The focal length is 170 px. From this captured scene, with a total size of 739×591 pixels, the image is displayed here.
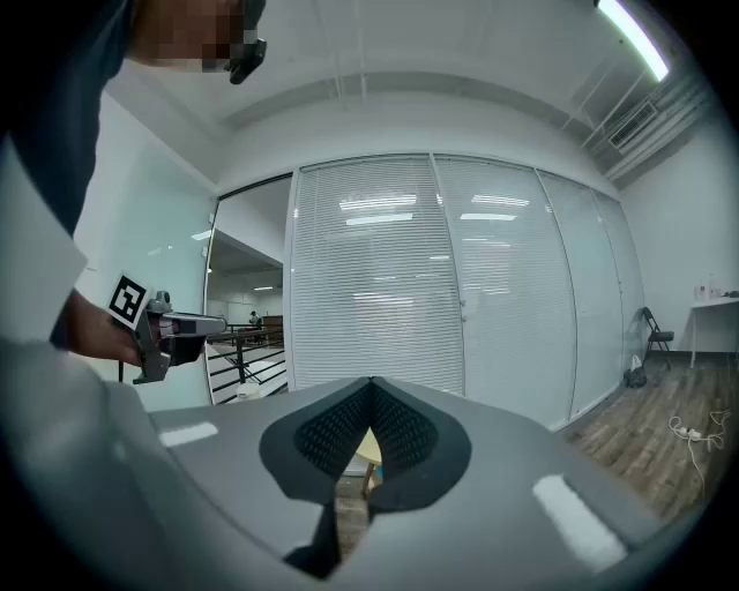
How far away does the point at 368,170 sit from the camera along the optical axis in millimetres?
1243

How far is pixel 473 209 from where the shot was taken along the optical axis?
3.684 ft

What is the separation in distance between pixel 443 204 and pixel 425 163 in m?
0.429

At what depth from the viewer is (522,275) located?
3.368ft

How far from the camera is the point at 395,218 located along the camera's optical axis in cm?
117.8

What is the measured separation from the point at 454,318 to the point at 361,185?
118.5 cm

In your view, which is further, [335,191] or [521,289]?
[335,191]

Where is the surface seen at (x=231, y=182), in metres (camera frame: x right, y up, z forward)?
(-1.455, 1.150, 1.353)

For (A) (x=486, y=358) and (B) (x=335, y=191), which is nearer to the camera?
(A) (x=486, y=358)

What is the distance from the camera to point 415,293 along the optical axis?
1.100 metres

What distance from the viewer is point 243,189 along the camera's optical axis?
4.486ft

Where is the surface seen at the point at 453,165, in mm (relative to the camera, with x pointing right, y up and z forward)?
(688, 1064, 1188)

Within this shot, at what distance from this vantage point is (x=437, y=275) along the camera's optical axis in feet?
3.606

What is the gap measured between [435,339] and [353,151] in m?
1.630

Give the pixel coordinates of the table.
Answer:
(370, 449)

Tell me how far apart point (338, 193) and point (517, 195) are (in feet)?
4.910

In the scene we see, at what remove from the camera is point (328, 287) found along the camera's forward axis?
1158 mm
